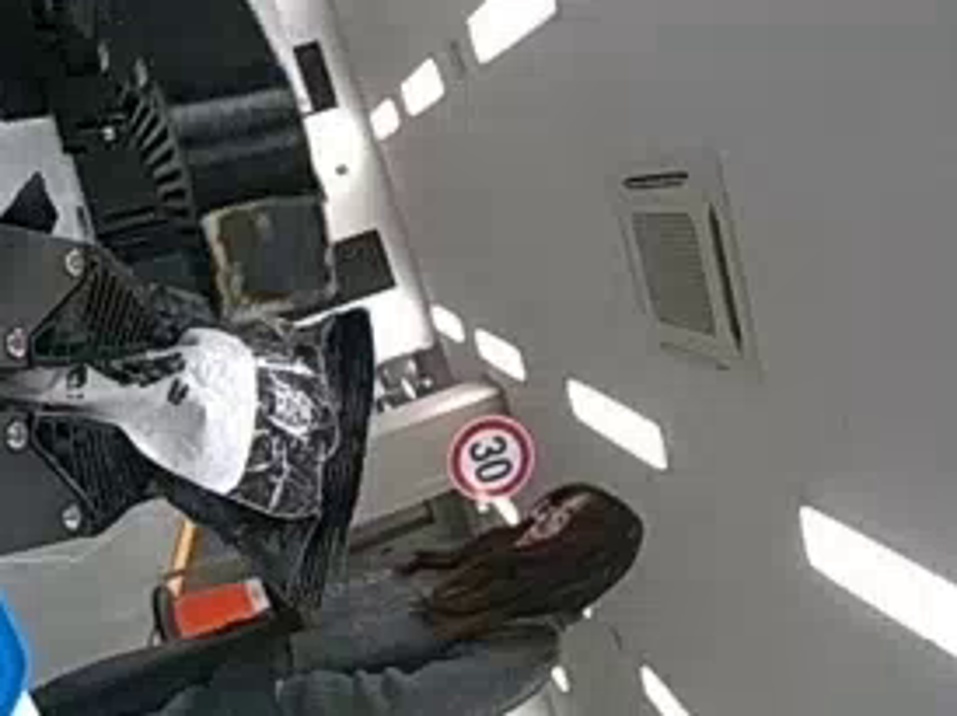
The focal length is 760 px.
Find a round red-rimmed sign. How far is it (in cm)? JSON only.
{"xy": [490, 455], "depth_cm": 402.2}
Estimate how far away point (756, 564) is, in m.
3.433
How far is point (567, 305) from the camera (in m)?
4.474
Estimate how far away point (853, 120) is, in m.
2.196
